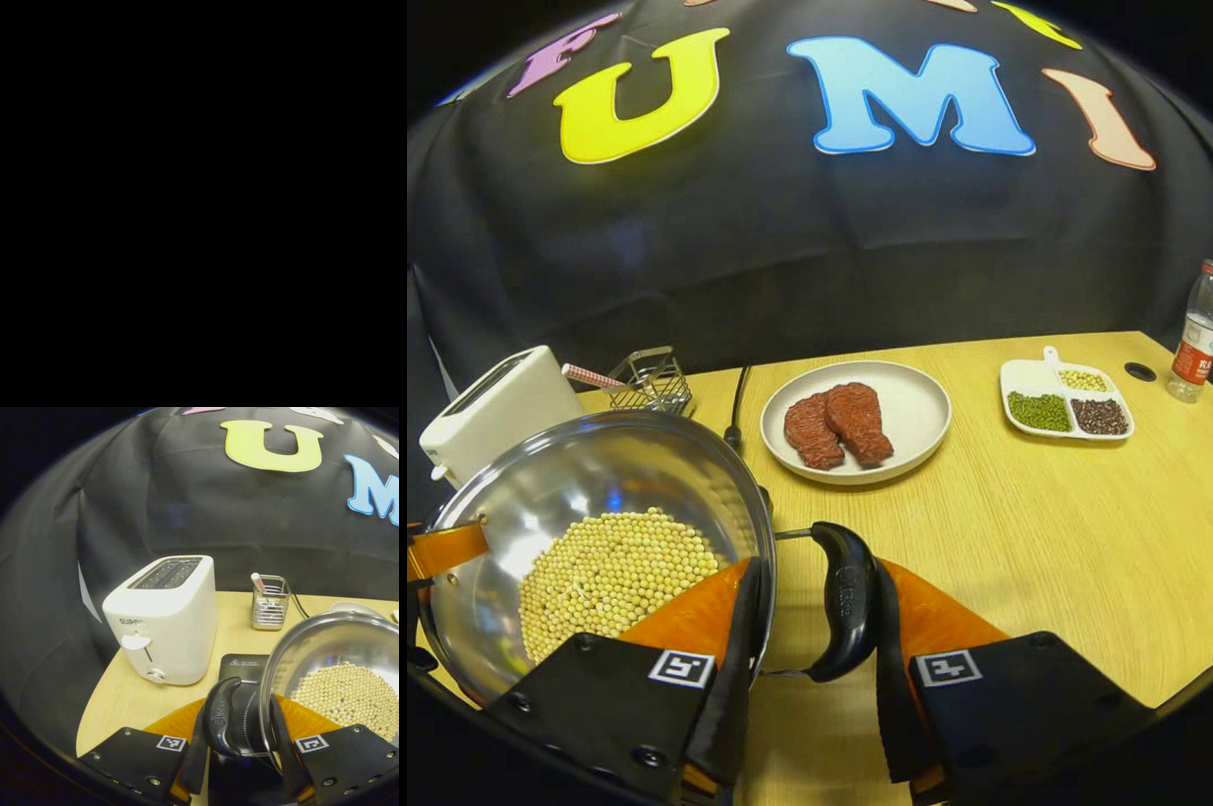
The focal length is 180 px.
the white toaster at (166, 623) z-depth (m) ... 0.20
the point at (214, 678) z distance from camera (m) ... 0.29
the point at (289, 614) depth from viewpoint (m) ... 0.44
